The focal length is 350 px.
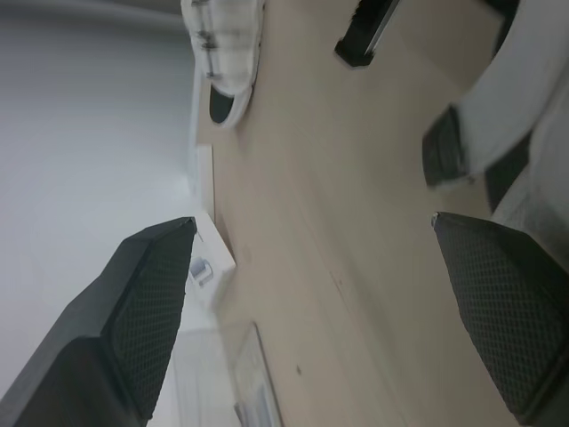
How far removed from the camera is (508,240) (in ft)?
0.242

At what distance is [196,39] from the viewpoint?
36.1 centimetres

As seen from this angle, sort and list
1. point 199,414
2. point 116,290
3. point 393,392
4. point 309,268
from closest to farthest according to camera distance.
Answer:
1. point 116,290
2. point 393,392
3. point 309,268
4. point 199,414

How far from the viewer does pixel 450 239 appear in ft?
0.302

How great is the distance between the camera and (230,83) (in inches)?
14.46

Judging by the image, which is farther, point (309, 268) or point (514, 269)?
point (309, 268)

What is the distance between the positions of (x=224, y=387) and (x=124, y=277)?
490mm

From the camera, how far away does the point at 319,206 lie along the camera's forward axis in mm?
262

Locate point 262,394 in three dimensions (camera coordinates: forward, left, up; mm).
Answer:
(385, 27, -198)

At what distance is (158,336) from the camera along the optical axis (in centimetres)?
7.2

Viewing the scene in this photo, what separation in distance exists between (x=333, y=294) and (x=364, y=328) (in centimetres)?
3.9

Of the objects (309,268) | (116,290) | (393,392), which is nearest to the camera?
(116,290)

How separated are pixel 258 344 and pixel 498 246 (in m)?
0.361

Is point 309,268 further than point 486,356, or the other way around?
point 309,268

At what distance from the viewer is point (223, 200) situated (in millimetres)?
533

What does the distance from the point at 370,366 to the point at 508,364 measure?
15.5 centimetres

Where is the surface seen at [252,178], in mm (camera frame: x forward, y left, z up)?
(406, 40, 41)

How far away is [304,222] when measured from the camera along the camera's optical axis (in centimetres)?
28.7

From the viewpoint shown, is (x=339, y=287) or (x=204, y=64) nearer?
(x=339, y=287)

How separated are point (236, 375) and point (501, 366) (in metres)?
0.457

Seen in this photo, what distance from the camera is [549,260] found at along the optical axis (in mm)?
68

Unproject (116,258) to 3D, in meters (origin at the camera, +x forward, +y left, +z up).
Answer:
(0.070, 0.034, -0.009)

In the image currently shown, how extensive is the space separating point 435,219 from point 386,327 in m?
0.118
